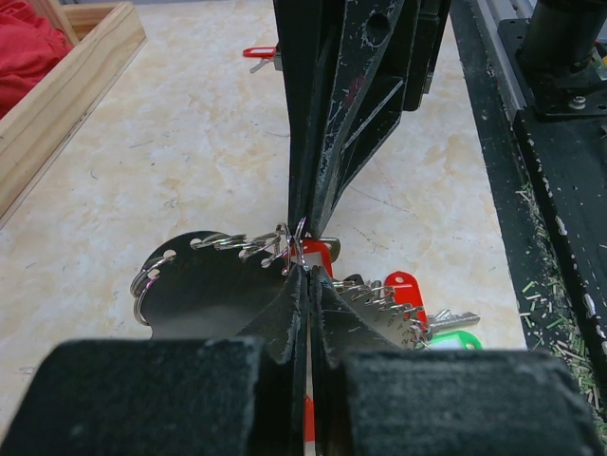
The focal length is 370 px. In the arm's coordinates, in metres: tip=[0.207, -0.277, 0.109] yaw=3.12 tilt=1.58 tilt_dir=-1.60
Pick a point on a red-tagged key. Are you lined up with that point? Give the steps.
Red-tagged key: pixel (408, 294)
Going straight down, the gripper lands at: (310, 276)
Error right in the image ≈ 0.049 m
Error up in the image ≈ 0.038 m, ignoring height (the point only appears below the landing spot because of the viewpoint)
Image right, in the arm's axes = (cos(yaw), sin(yaw)) = (cos(3.12), sin(3.12)) = (-1.000, 0.022)
Image up, in the arm's axes = (-sin(yaw), cos(yaw)) = (-0.022, -1.000)
Move = error right × image right + error up × image up = 0.049 × (-1.000, 0.022) + 0.038 × (-0.022, -1.000) = (-0.050, -0.037) m
Goal = tip + move = (0.207, -0.277) + (-0.050, -0.037) = (0.157, -0.314) m
Distance to move = √((-0.050)² + (-0.037)²) = 0.062 m
Lined up (within 0.02 m)? 0.062 ≥ 0.02, so no
